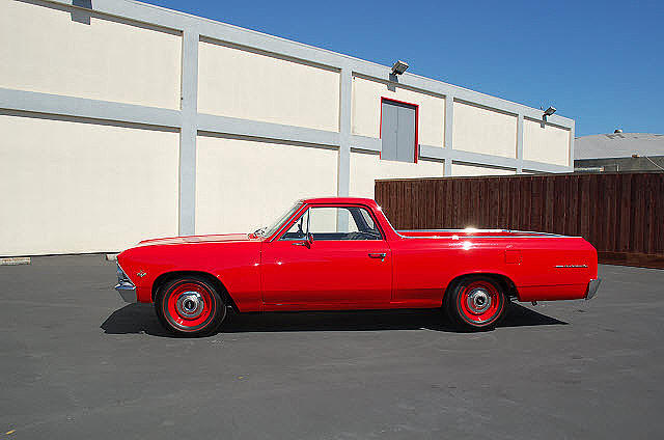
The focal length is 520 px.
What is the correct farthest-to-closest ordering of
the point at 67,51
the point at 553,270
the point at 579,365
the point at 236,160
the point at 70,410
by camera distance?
the point at 236,160 > the point at 67,51 > the point at 553,270 > the point at 579,365 > the point at 70,410

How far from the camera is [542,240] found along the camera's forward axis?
6.06 meters

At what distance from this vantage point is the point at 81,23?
1349 cm

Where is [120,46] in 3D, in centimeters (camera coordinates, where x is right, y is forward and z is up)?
(-576, 1413, 474)

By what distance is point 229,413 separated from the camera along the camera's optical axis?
11.5 ft

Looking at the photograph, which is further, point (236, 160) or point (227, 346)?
point (236, 160)

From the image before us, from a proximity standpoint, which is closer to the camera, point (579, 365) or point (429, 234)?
point (579, 365)

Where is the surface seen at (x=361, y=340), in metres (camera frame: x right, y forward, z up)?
(0.31, 5.50, -1.28)

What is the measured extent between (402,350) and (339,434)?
2044mm

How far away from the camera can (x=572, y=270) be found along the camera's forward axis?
5938 mm

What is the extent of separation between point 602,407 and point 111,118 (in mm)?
13562

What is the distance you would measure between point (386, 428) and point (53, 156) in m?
12.7

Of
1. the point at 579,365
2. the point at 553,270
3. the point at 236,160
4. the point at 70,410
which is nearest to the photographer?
the point at 70,410

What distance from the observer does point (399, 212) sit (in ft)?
61.1

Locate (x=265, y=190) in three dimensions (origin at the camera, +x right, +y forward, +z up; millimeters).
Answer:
(-2213, 17141, 978)

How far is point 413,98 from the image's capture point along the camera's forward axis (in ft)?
72.1

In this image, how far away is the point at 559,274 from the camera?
593 cm

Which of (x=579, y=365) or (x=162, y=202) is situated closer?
(x=579, y=365)

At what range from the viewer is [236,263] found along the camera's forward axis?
5621mm

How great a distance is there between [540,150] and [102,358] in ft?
94.8

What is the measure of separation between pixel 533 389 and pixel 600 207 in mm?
10280

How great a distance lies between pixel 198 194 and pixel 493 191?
878 centimetres

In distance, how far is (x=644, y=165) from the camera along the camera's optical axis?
124ft
